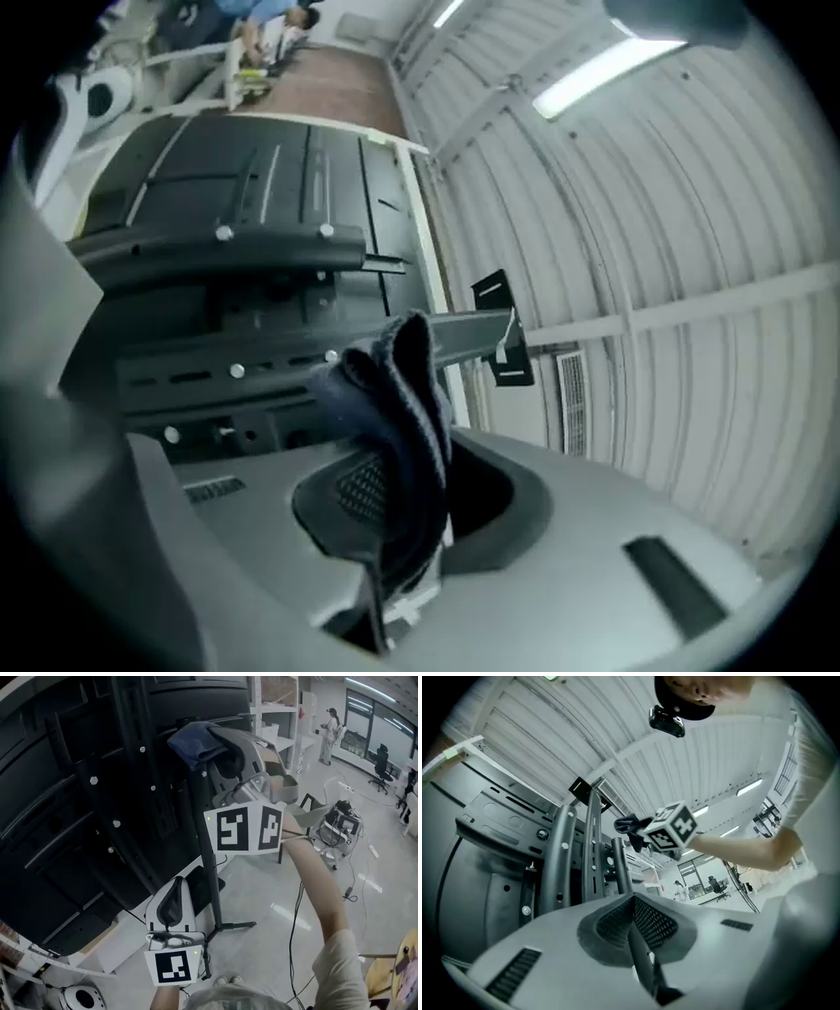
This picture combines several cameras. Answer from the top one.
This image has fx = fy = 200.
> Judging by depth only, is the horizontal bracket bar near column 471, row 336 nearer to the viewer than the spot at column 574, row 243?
Yes
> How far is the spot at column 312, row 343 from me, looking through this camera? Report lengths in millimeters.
Roughly 171 millimeters.
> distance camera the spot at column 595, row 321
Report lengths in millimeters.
Somewhere near 884 millimeters.
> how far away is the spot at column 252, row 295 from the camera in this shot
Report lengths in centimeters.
Somewhere near 15.2 centimeters.
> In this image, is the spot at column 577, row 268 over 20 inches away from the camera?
Yes
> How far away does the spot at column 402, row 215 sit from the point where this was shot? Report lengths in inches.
Roughly 17.5 inches.
